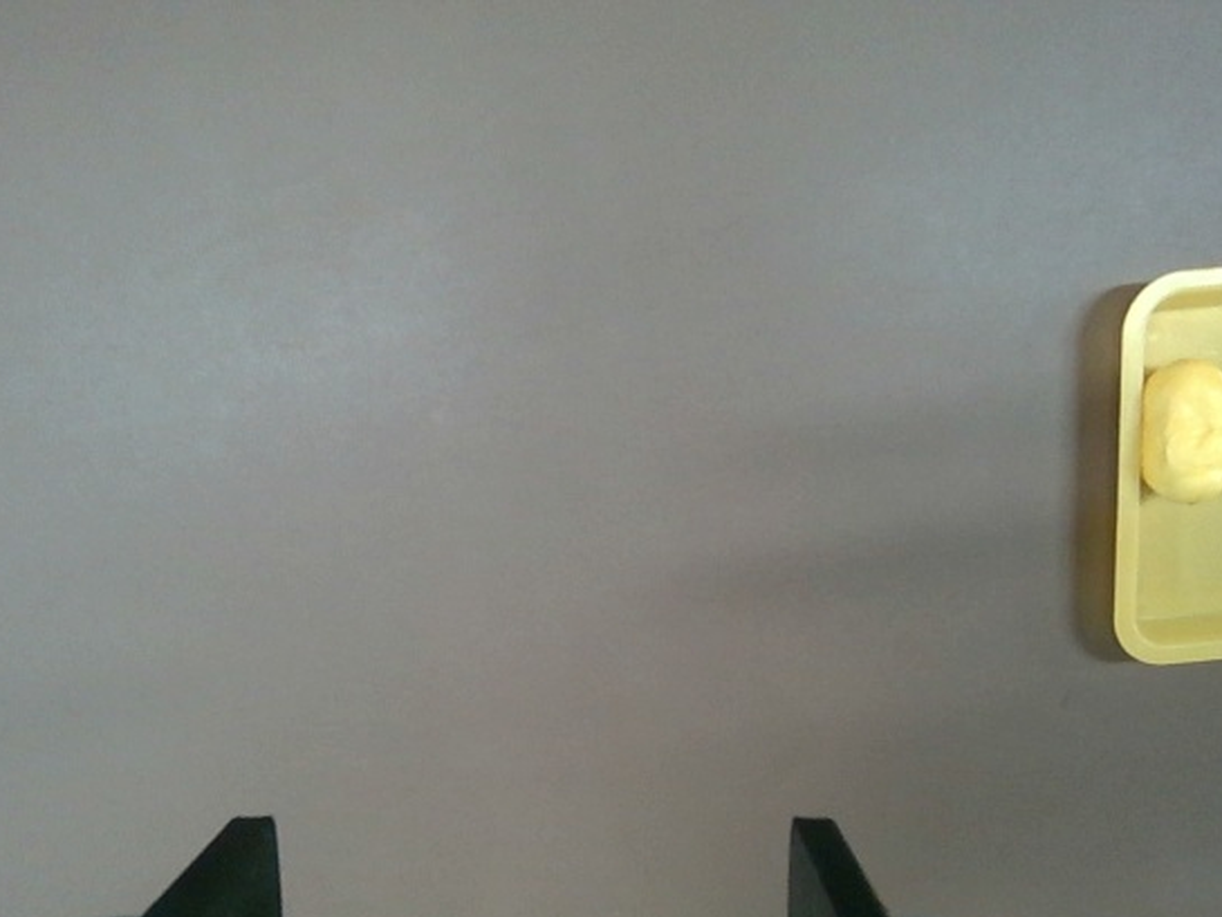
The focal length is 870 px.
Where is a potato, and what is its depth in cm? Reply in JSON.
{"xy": [1191, 429], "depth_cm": 53.8}
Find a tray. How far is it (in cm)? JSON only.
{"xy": [1211, 628], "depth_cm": 60.9}
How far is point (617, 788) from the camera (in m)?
0.643
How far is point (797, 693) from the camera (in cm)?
62.7
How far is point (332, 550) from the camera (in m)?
0.612
